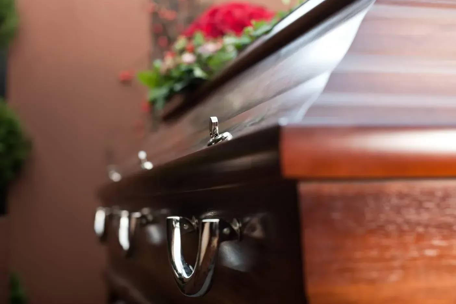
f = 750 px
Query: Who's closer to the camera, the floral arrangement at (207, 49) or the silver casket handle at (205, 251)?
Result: silver casket handle
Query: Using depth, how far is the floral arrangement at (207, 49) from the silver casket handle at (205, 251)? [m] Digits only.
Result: 0.98
